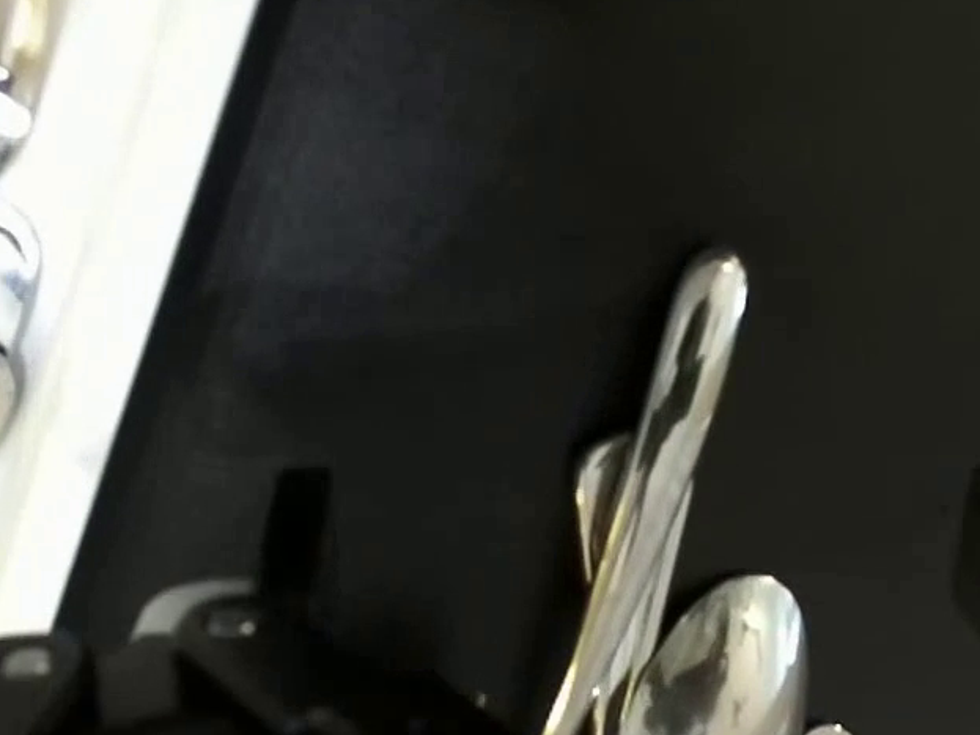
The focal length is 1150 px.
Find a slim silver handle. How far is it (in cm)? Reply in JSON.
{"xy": [670, 468], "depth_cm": 22.3}
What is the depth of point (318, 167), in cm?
19.4
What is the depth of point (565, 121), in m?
0.197
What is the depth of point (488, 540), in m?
0.224
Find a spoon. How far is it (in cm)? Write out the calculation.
Position in the image: (721, 671)
Edges: (640, 671), (805, 667)
Apparent size = √((805 − 640)² + (671 − 667)²) = 165 px
Actual size ≈ 3.3 cm
Distance from the camera = focal length × actual size / apparent size = 1150 × 3.3 / 165 = 23.0 cm
